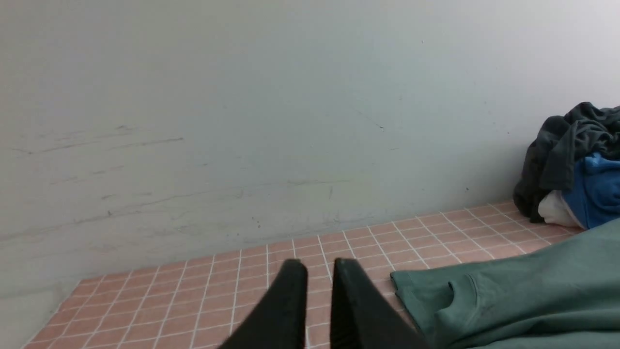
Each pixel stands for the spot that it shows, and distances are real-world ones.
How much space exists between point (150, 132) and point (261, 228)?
0.251 m

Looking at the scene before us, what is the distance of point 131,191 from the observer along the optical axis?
731 millimetres

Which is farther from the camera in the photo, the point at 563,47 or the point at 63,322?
the point at 563,47

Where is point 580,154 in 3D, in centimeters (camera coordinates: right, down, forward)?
(40.5, -3.9, 66.4)

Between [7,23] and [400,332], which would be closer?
[400,332]

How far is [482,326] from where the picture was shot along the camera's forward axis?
1.494 ft

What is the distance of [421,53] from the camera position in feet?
2.386

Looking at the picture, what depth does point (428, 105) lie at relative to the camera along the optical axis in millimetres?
761

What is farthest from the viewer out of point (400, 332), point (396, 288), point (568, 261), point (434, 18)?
point (434, 18)

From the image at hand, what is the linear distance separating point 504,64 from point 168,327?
26.89 inches

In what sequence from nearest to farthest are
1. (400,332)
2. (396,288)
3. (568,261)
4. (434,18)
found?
(400,332) < (568,261) < (396,288) < (434,18)

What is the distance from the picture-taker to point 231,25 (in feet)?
2.172

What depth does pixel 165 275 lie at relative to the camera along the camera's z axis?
2.478 ft

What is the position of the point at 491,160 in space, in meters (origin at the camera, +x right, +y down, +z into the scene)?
(0.335, -0.037, 0.818)

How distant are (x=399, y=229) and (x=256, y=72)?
0.363 meters

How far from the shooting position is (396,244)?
0.722 m

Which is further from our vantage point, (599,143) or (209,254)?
(209,254)

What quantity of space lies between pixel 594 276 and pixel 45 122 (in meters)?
0.762

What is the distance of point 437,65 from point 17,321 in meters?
0.782

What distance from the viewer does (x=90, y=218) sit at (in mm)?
737

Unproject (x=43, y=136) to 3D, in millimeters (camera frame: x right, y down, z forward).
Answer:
(-413, -67, 675)

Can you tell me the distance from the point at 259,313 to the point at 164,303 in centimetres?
63.7

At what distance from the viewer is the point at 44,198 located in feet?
2.336
